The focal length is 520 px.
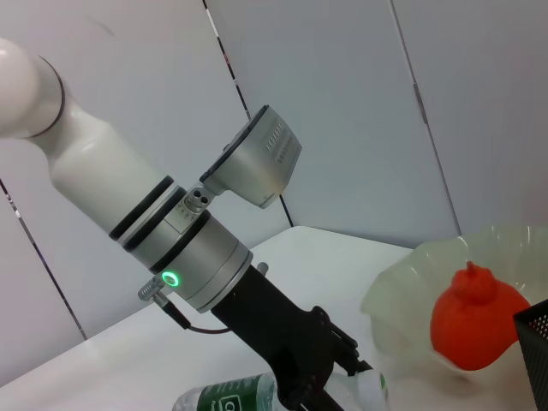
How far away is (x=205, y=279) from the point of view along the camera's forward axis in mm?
340

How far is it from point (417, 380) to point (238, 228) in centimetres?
55.1

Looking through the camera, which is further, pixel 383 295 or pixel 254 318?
pixel 383 295

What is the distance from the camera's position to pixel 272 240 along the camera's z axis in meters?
0.945

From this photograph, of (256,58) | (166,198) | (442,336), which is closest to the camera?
(166,198)

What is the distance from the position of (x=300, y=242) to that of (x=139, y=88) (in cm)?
36.5

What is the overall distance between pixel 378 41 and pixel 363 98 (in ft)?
0.270

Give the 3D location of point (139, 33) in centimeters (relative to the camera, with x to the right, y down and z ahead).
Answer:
(-22.2, -27.4, 82.7)

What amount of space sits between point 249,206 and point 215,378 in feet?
1.407

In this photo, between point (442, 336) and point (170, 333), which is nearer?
point (442, 336)

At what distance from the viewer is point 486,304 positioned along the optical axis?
1.351 feet

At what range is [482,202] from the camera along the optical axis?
0.566 m

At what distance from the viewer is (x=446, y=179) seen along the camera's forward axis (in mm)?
595

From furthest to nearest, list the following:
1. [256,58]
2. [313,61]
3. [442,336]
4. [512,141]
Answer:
[256,58] > [313,61] > [512,141] > [442,336]

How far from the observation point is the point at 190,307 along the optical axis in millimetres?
784

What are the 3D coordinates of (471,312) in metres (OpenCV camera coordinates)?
(0.152, 0.083, 0.414)

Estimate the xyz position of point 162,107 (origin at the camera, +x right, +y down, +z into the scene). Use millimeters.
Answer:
(-194, -164, 859)

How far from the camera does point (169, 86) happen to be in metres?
0.860

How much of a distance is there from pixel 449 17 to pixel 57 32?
0.568 meters

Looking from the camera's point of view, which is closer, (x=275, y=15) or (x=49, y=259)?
(x=275, y=15)

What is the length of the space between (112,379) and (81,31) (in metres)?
0.507

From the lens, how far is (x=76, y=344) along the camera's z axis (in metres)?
0.857

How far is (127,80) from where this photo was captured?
2.716ft
